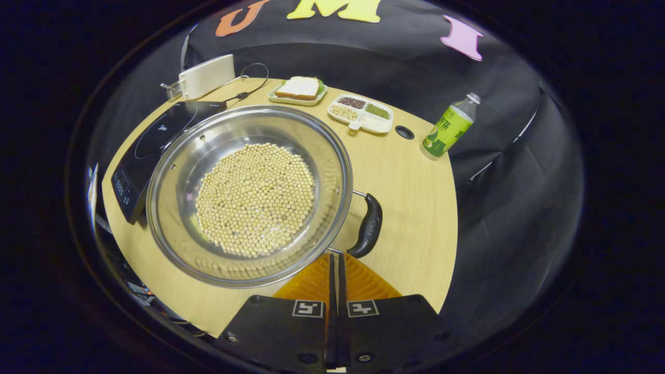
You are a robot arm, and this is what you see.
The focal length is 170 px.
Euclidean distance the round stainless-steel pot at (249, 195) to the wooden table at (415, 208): 0.274 m
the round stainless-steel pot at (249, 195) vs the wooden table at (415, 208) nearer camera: the round stainless-steel pot
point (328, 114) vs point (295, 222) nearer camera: point (295, 222)
